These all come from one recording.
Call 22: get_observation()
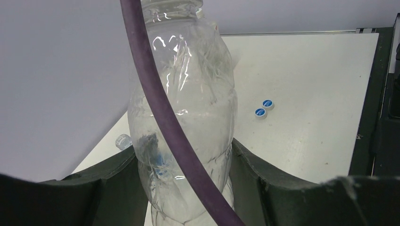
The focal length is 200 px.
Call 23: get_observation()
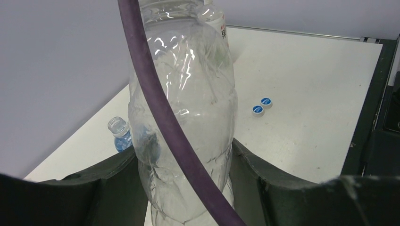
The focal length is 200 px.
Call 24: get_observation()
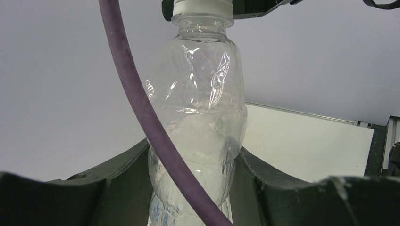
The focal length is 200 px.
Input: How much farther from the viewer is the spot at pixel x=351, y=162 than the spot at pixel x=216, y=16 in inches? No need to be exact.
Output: Approximately 19 inches
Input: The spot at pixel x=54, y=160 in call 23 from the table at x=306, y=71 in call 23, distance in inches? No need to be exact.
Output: Approximately 31 inches
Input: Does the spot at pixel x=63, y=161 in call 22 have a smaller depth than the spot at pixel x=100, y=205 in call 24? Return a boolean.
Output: False
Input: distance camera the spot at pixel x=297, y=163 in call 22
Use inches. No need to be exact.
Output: Approximately 17 inches
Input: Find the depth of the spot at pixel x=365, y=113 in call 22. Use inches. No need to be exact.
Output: Approximately 18 inches
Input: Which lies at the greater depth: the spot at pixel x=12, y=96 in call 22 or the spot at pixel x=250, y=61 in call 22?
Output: The spot at pixel x=250, y=61 in call 22
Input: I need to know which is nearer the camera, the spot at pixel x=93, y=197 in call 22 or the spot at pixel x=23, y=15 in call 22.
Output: The spot at pixel x=93, y=197 in call 22
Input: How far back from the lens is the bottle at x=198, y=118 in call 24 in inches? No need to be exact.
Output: Approximately 4 inches
